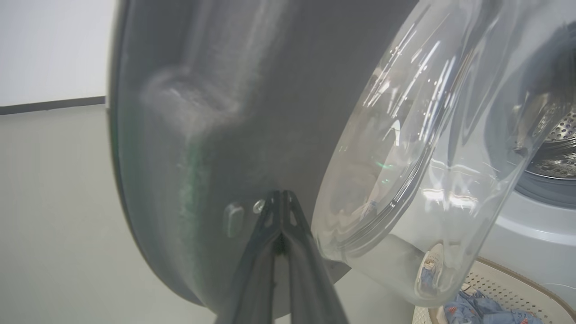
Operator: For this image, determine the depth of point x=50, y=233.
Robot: About 24.5 inches from the camera.
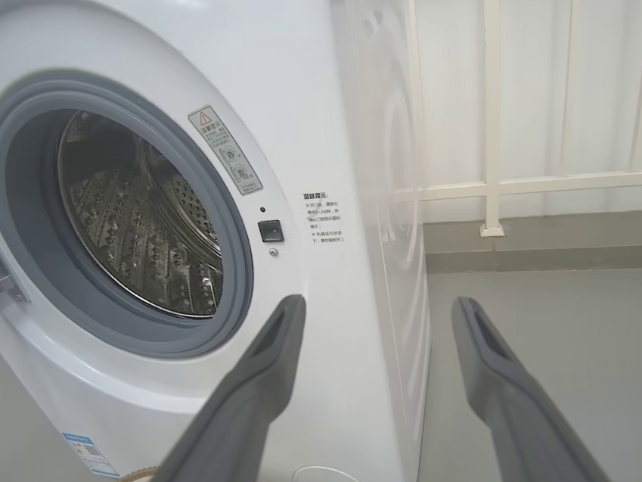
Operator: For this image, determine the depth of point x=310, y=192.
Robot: About 12.7 inches from the camera.
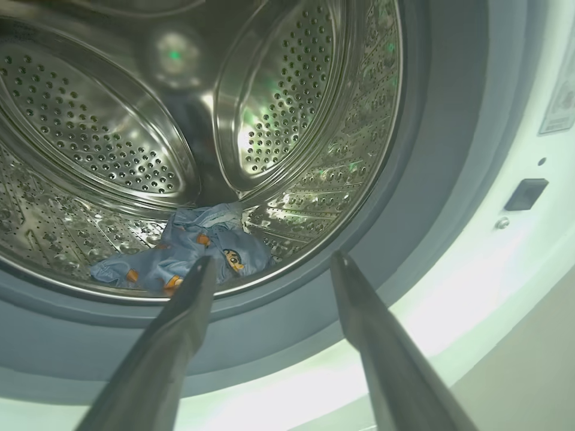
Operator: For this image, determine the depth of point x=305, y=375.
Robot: About 9.2 inches from the camera.
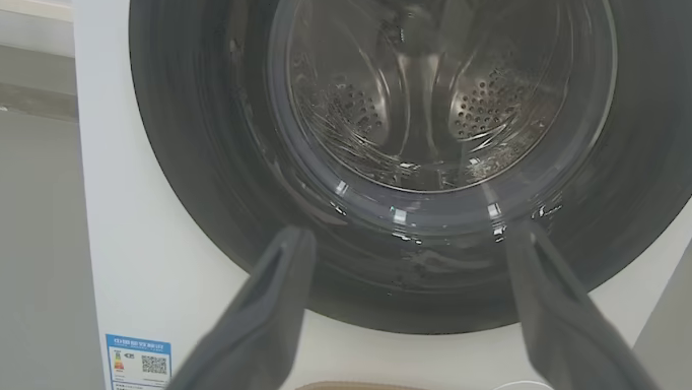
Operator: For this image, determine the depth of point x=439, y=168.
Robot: About 19.6 inches from the camera.
